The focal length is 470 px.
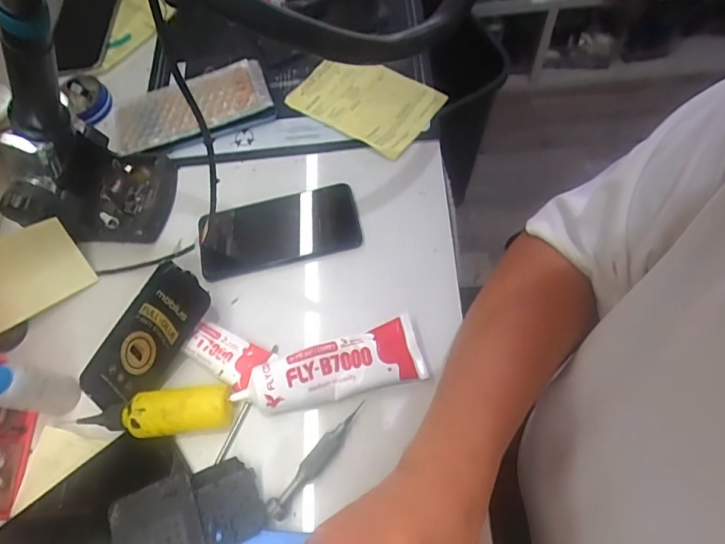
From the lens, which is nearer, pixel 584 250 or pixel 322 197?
pixel 584 250

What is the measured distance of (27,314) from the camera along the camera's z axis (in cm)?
45.7

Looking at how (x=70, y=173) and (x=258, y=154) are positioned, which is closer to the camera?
(x=70, y=173)

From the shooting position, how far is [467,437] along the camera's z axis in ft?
0.941

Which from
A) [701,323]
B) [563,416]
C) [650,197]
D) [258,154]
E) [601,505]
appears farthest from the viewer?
[258,154]

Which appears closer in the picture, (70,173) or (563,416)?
(563,416)

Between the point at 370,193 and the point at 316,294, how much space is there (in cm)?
26.9

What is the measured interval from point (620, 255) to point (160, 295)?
0.376 metres

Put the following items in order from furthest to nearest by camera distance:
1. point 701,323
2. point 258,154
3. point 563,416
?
point 258,154 > point 563,416 > point 701,323

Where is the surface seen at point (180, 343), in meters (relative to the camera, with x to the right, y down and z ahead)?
(-0.161, 0.064, 0.415)

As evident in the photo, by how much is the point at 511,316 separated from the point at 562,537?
0.675 ft

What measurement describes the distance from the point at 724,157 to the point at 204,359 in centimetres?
39.3

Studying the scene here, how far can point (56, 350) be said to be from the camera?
0.447m

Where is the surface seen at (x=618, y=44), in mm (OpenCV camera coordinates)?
(841, -745, 1534)

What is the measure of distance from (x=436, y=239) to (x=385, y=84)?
0.190 m

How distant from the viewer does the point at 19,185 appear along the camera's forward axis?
1.355ft

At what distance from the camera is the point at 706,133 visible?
0.894ft

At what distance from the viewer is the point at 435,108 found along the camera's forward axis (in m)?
0.532

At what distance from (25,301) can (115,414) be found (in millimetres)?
164

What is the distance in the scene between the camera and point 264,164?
0.528 m

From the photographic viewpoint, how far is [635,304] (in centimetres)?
30.3

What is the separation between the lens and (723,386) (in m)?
0.233

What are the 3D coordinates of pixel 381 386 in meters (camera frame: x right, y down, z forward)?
(0.016, 0.097, 0.397)
